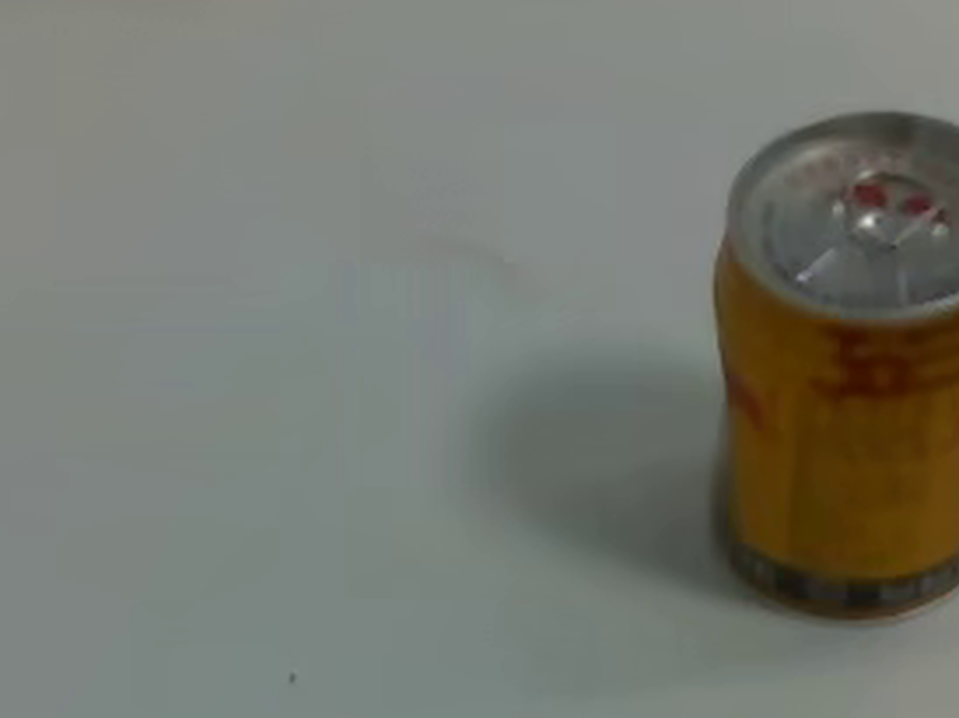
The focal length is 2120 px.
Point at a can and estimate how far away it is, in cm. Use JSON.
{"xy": [873, 271], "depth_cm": 41.2}
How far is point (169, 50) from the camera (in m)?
0.61
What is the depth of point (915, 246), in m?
0.41
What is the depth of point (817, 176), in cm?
42.3
